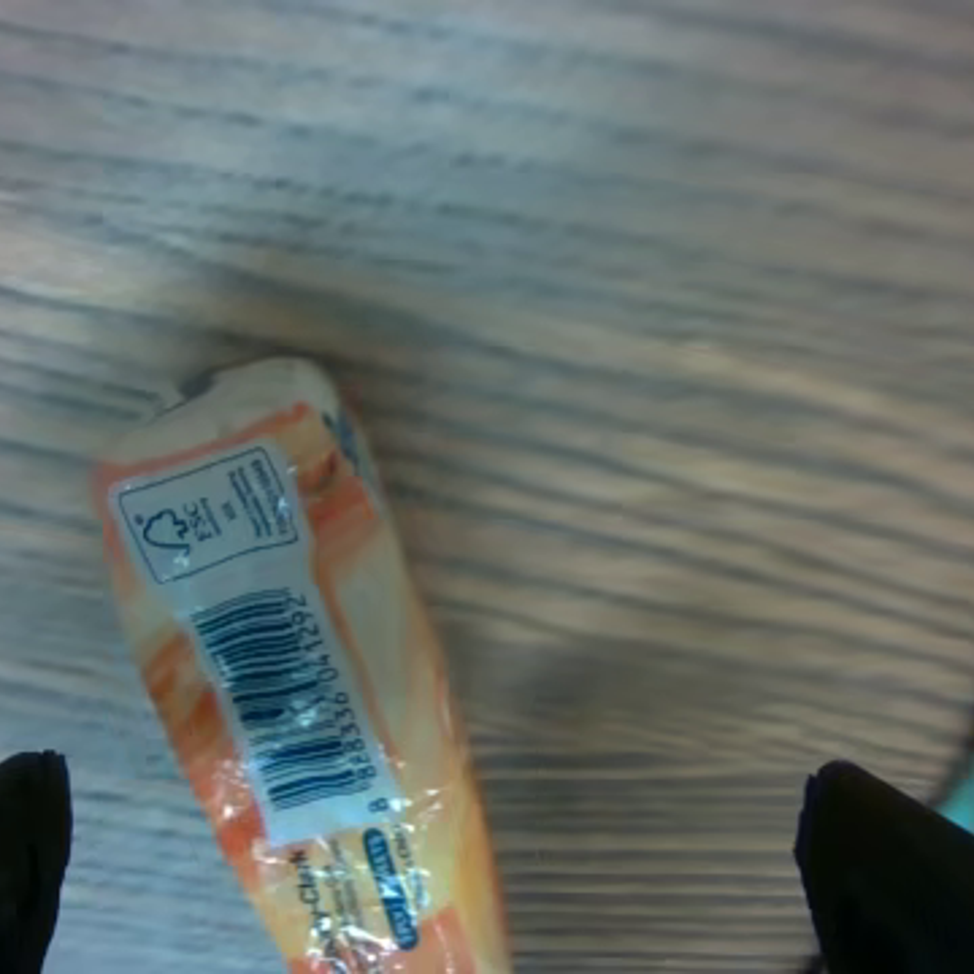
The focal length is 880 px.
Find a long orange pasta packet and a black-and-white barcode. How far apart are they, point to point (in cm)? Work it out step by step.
Long orange pasta packet: at (271, 610), depth ≈ 10.3 cm
Black-and-white barcode: at (315, 761), depth ≈ 10.4 cm
Gap in the image plane ≈ 1.9 cm
Depth gap = 10.4 − 10.3 = 0.1 cm
Straight-line distance = √(gap in the image plane² + depth gap²) = √(1.9² + 0.1²) = 1.9 cm
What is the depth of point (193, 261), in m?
0.132
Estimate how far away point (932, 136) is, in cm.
14.5
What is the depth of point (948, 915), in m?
0.068
